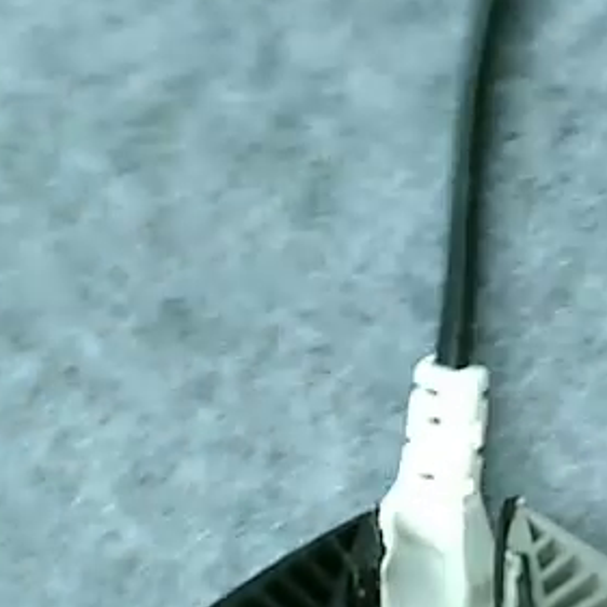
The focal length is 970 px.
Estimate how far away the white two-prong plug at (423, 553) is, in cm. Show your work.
Actual size ≈ 1.4 cm
Endpoints: (384, 550), (494, 560)
Apparent size = √((494 − 384)² + (560 − 550)²) = 110 px
Depth = focal length × actual size ÷ apparent size = 970 × 1.4 ÷ 110 = 12.3 cm
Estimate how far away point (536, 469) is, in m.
0.129
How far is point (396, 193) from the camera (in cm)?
11.3
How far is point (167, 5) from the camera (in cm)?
10.5
